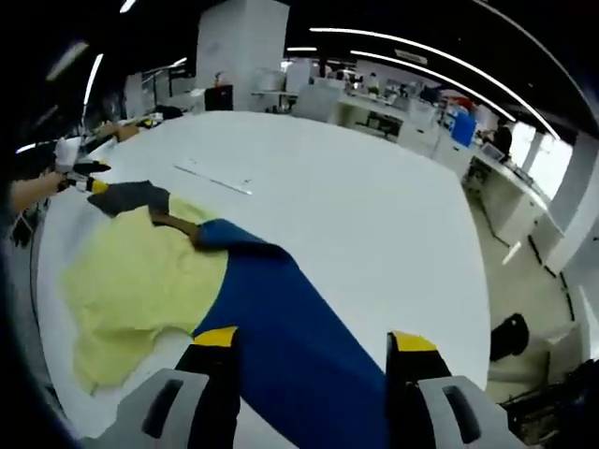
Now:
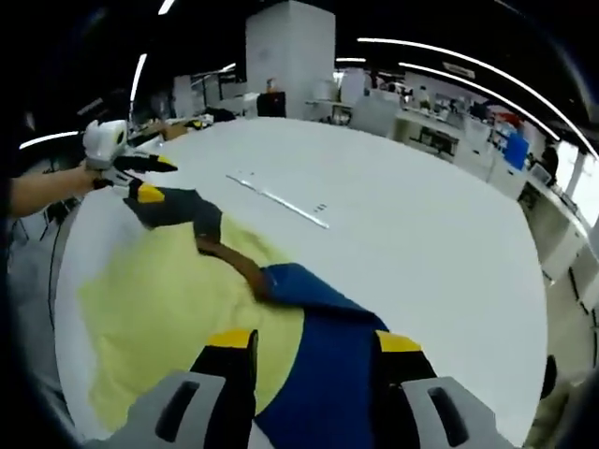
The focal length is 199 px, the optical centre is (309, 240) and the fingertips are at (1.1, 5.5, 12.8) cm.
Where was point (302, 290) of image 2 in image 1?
[225, 234]
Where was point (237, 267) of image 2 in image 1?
[181, 229]
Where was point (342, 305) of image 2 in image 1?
[252, 241]
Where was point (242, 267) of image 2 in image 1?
[185, 228]
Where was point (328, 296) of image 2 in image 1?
[245, 237]
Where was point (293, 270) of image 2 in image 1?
[219, 223]
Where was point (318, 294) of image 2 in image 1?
[237, 236]
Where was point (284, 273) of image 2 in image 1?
[212, 225]
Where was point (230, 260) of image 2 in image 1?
[176, 225]
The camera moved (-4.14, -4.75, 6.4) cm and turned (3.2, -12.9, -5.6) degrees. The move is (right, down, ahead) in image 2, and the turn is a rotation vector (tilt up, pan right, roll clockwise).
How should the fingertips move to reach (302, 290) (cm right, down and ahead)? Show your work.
Match in image 1: (225, 234)
Lens distortion: small
Corrected for the turn = (225, 234) rotated by (-3.2, 12.9, 5.6) degrees = (274, 240)
Disparity in y = 240 - 290 = -50 px
Pixels from centre = 240 - 240 = 0 px
Depth = (focal length * move down - pixels from centre * move ahead) / disparity = (199 * (-4.75) - 0 * 6.4) / (-50) = (-945.25 - 0) / (-50) = -945.25 / (-50) = 18.9 cm
Right of the camera: about -0.7 cm
Down from the camera: about 4.9 cm
From the fingertips = (right, down, depth) - fingertips = (-0.7, 4.9, 18.9) - (1.1, 5.5, 12.8) = (-1.8, -0.6, 6.1) cm
Would closing now pinch that exact spot? no
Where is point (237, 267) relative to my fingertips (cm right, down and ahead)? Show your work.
Match in image 1: (181, 229)
Lens distortion: too large to triangulate
Depth by eye: about 21.7 cm
Right of the camera: about -8.4 cm
Down from the camera: about 3.1 cm
From the fingertips = (right, down, depth) - fingertips = (-8.4, 3.1, 21.7) - (1.1, 5.5, 12.8) = (-9.5, -2.4, 8.9) cm
Would closing now pinch that exact spot? no
